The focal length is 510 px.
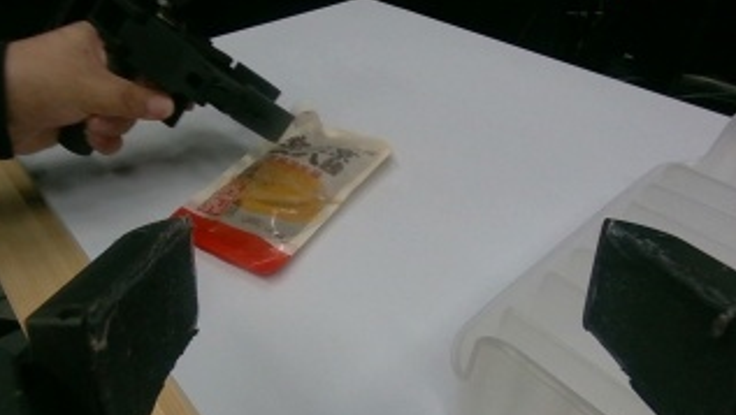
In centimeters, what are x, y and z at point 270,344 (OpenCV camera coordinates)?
(-5.1, 7.1, 25.6)

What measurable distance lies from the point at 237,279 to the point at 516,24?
159.6 cm

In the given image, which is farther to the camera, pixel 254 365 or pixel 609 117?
pixel 609 117

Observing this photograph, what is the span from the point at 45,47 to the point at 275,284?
0.642 feet

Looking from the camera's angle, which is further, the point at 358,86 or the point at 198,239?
the point at 358,86

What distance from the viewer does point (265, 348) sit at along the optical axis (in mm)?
255

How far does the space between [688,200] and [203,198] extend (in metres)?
0.29

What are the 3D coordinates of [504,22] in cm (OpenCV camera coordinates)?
(44.0, -59.9, 166.9)

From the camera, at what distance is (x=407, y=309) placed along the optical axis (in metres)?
0.28

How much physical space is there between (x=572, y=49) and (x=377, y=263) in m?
1.83

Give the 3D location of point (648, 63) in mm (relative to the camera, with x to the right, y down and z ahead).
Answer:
(1040, -533, 1939)

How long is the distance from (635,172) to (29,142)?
16.84 inches

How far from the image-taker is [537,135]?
17.07 inches

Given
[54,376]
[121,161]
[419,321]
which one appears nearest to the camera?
[54,376]

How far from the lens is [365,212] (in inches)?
13.57

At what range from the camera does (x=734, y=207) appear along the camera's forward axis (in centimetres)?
26.1

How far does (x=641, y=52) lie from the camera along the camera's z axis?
196.9 centimetres

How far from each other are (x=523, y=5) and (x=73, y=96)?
1580mm

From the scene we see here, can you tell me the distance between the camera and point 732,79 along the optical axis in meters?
1.92

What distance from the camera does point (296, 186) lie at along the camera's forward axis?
0.33 m

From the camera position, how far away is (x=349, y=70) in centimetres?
52.7

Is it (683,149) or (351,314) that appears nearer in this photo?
(351,314)

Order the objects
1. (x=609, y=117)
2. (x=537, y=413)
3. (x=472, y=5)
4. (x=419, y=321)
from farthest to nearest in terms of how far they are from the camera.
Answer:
(x=472, y=5) > (x=609, y=117) > (x=419, y=321) > (x=537, y=413)
